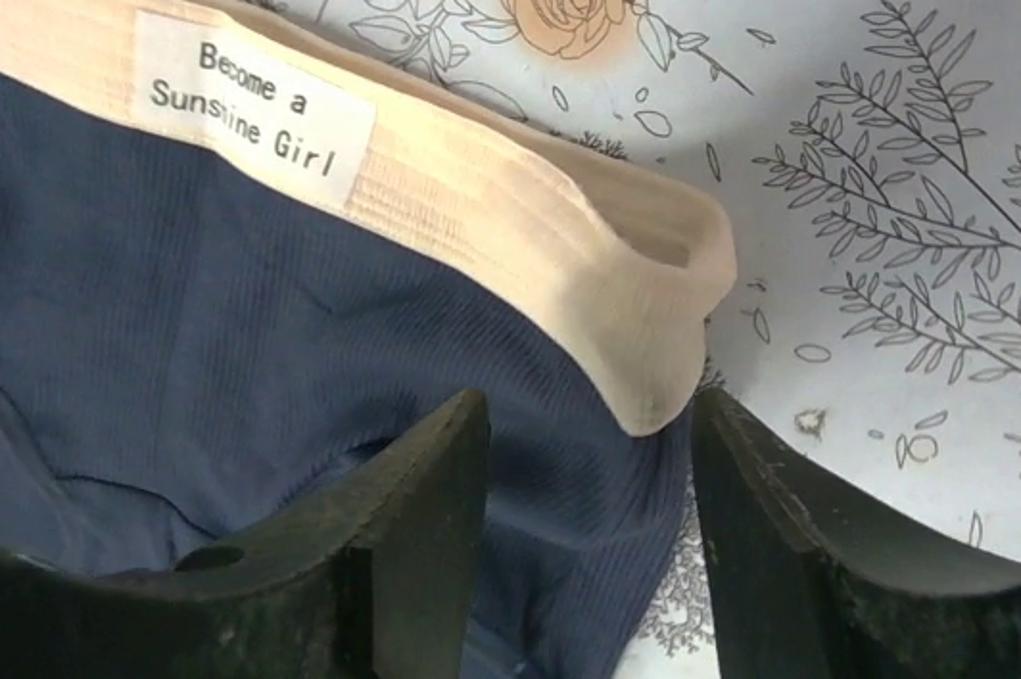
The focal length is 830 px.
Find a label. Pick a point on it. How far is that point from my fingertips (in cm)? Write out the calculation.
Where the fingertips would meet: at (588, 407), depth ≈ 14.9 cm
Label: at (254, 104), depth ≈ 19.9 cm
Forward = object depth - fingertip depth = 19.9 - 14.9 = 5.0 cm
Right of the fingertips ≈ -8.1 cm
Down from the fingertips ≈ -6.6 cm
Total distance = √(forward² + right² + down²) = √(5.0² + (-8.1)² + (-6.6)²) = 11.6 cm
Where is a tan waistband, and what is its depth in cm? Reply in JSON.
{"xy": [407, 171], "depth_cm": 19.1}
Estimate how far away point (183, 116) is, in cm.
20.5
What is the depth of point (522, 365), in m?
0.194
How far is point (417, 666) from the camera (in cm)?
8.6
